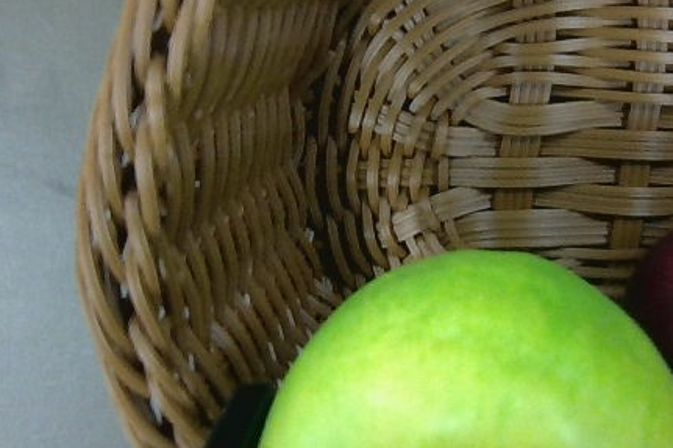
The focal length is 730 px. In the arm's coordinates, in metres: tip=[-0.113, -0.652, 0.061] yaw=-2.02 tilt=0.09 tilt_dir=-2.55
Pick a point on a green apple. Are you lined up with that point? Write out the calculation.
Green apple: pixel (480, 383)
Spot straight below the gripper: (444, 306)
Gap right in the picture ≈ -0.004 m
Gap up in the picture ≈ 0.025 m (measured in the arm's xy plane; from this camera angle, the point appears below the landing spot)
Picture right, in the arm's axes = (cos(yaw), sin(yaw)) = (cos(-2.02), sin(-2.02)) = (-0.434, -0.901)
Picture up, in the arm's axes = (-sin(yaw), cos(yaw)) = (0.901, -0.434)
Move = gap right × picture right + gap up × picture up = -0.004 × (-0.434, -0.901) + 0.025 × (0.901, -0.434) = (0.024, -0.007) m
Target = tip + move = (-0.113, -0.652) + (0.024, -0.007) = (-0.089, -0.659) m
Distance to move = √(0.024² + (-0.007)²) = 0.025 m
Lined up (within 0.02 m)? 0.025 ≥ 0.02, so no
